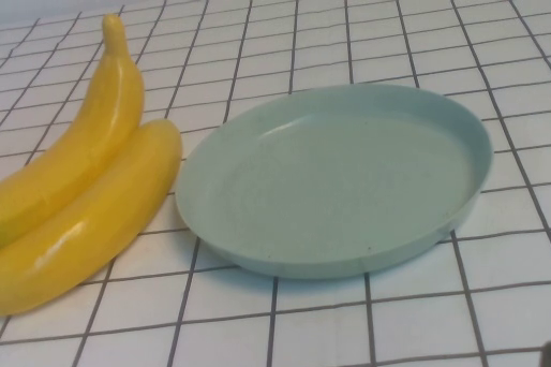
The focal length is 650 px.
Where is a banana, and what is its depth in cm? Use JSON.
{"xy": [54, 258], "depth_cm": 33.7}
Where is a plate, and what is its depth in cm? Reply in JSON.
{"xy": [339, 181], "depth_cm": 40.0}
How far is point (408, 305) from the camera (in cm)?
31.7
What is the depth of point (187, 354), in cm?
31.1
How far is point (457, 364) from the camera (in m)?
0.29
